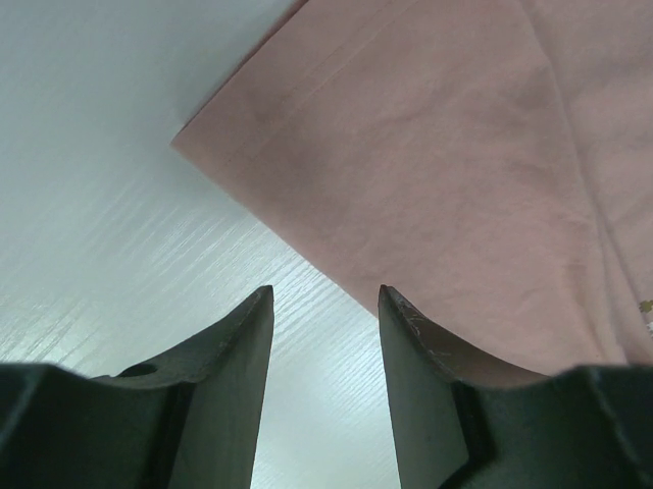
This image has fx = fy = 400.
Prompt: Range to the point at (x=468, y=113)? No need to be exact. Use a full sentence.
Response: The camera sees the point at (x=468, y=113) at a depth of 18 centimeters.

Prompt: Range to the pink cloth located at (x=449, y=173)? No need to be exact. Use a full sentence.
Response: The camera sees the pink cloth located at (x=449, y=173) at a depth of 19 centimeters.

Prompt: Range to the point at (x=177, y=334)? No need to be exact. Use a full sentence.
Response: The camera sees the point at (x=177, y=334) at a depth of 19 centimeters.

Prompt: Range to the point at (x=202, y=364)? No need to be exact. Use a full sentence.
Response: The camera sees the point at (x=202, y=364) at a depth of 8 centimeters.

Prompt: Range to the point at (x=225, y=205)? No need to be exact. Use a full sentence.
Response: The camera sees the point at (x=225, y=205) at a depth of 17 centimeters.

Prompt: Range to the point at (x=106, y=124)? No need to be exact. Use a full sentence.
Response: The camera sees the point at (x=106, y=124) at a depth of 15 centimeters.

